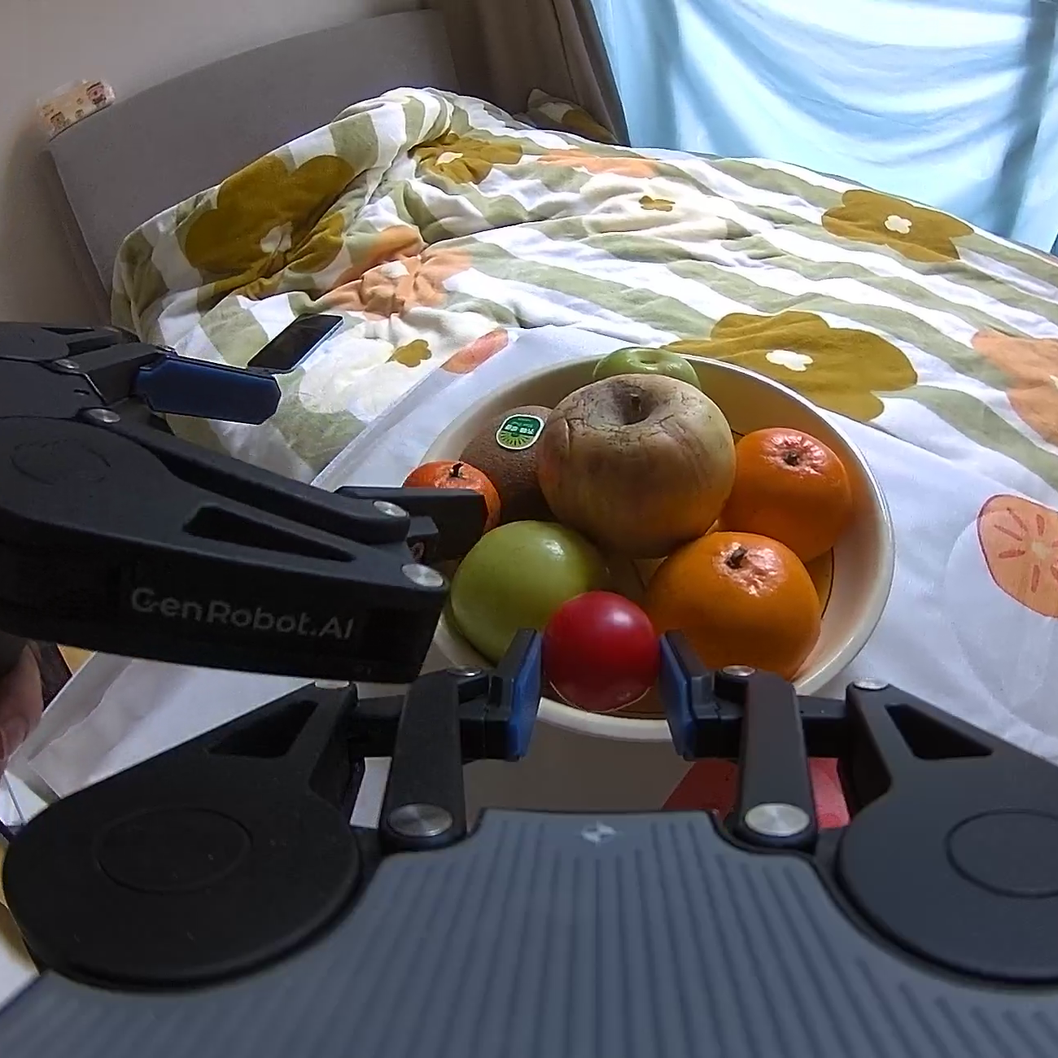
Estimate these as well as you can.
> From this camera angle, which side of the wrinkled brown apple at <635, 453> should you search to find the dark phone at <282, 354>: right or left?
left
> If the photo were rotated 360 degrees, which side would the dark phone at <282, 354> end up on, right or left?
left
